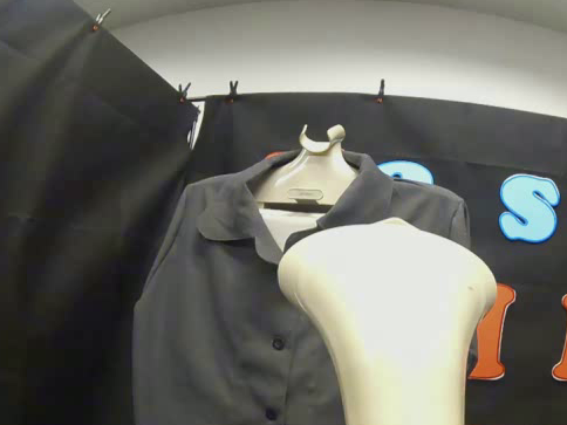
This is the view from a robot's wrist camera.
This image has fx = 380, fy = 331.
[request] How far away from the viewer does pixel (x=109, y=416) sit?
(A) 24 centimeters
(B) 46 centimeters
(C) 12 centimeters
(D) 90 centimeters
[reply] (D)
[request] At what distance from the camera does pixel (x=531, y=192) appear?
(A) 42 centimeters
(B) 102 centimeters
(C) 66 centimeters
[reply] (B)
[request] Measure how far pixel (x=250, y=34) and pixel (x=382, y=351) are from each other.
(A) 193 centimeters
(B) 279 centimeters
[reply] (B)
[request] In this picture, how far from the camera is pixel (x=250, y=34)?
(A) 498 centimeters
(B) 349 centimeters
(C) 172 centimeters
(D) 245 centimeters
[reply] (D)
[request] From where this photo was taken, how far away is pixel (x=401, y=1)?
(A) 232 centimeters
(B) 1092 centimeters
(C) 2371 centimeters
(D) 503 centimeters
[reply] (A)
